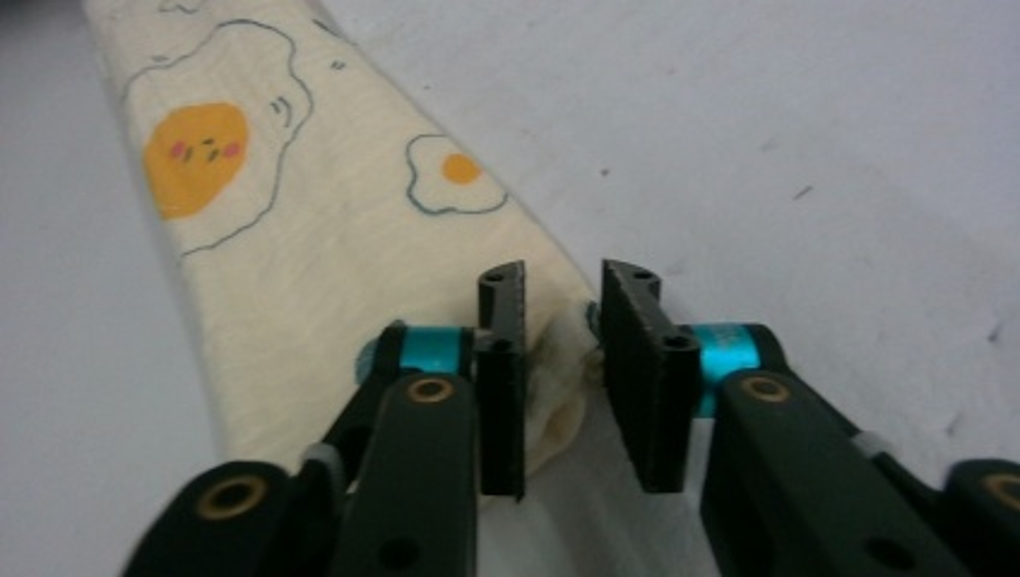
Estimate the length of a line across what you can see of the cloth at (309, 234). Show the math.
Actual size ≈ 8.4 cm
Endpoints: (183, 275), (492, 177)
Size in the image = √((492 - 183)² + (275 - 177)²) = 324 px
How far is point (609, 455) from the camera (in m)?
0.099
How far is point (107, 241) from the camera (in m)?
0.168
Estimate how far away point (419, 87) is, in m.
0.159
